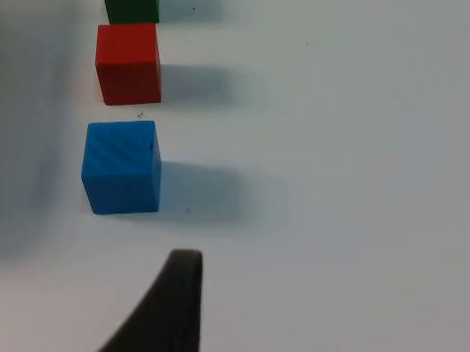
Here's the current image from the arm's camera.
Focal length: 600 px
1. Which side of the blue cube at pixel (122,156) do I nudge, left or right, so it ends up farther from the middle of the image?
Right.
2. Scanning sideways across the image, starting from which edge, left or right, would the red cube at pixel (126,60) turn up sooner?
Left.
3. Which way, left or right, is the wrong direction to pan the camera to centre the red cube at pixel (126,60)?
Right.
